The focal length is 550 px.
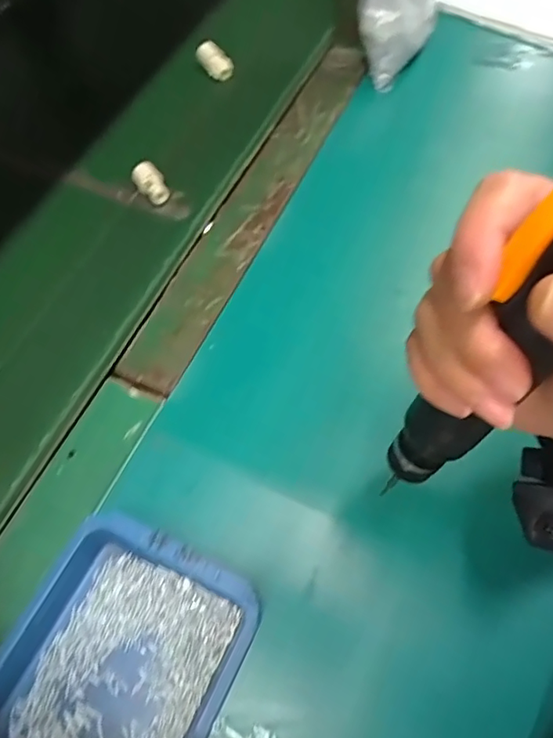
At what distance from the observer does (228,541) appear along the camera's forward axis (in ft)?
1.163

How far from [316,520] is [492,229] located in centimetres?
25.5

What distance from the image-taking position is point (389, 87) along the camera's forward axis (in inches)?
21.56

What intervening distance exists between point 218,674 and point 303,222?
1.141ft

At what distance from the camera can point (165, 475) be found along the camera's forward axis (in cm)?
36.2

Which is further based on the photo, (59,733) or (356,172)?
(356,172)

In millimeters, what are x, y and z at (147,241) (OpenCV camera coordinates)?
(-114, -112, 481)

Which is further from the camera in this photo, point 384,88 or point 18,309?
point 384,88

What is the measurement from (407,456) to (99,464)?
8.36 inches

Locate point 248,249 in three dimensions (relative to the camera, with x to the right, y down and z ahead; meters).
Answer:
(-0.023, -0.099, 0.451)

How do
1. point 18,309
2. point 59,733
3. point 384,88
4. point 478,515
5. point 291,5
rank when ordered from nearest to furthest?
point 59,733
point 478,515
point 18,309
point 384,88
point 291,5

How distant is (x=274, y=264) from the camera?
1.503ft

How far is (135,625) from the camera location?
1.039ft

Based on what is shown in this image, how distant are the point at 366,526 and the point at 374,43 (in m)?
0.457

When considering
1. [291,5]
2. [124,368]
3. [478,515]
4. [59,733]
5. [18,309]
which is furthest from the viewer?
[291,5]

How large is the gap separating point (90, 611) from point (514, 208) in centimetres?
30.6

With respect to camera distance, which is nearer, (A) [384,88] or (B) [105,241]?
(B) [105,241]

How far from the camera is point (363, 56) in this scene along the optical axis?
557 mm

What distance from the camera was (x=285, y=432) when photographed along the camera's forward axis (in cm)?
39.8

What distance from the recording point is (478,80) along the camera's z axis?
1.856 feet

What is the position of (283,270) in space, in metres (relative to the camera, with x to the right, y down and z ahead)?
(0.006, -0.082, 0.458)

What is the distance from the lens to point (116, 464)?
367 mm

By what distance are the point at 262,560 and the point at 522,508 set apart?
0.175 meters
